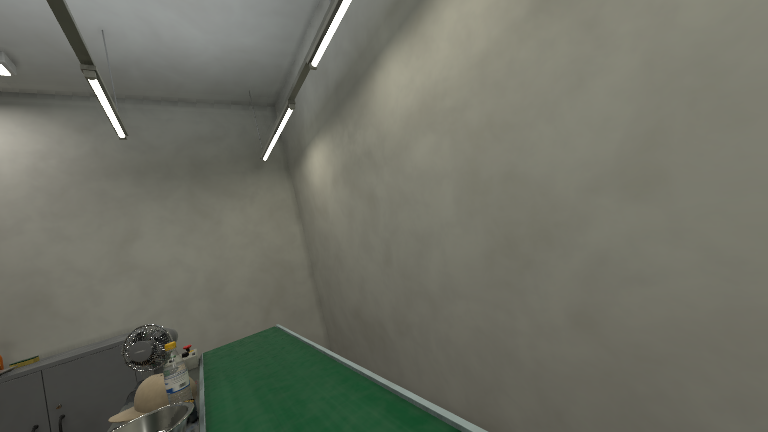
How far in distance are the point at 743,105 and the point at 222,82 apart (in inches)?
113.92

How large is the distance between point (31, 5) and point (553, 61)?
2.464 meters

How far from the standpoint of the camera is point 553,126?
0.839 meters

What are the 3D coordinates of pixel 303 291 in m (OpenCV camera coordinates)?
(-0.778, 0.729, 2.711)

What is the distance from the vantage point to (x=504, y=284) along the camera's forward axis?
1062mm

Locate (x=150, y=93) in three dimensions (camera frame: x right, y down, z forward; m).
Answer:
(-1.894, -0.994, 2.277)

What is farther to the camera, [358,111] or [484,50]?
[358,111]

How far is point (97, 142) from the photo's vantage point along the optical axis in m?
2.116

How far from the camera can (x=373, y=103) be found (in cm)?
154.0

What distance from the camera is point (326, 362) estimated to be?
0.985 m

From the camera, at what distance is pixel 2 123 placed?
187.6 cm

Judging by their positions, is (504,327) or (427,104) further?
(427,104)

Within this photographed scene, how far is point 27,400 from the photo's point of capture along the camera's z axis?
1.421 m

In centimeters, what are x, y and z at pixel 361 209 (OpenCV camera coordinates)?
(-14.7, -4.2, 183.1)

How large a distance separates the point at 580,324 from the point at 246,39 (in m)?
2.504

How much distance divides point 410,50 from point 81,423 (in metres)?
2.549

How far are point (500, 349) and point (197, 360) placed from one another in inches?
55.27

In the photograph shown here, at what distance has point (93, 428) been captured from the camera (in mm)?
1520

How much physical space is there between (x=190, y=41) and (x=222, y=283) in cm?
180.9

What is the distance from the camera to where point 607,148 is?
743 millimetres

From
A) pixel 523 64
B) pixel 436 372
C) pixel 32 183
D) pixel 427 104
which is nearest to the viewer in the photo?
pixel 523 64

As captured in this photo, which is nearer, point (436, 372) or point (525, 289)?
point (525, 289)

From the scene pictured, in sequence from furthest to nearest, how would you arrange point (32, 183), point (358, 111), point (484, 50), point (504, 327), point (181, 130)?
point (181, 130)
point (32, 183)
point (358, 111)
point (504, 327)
point (484, 50)
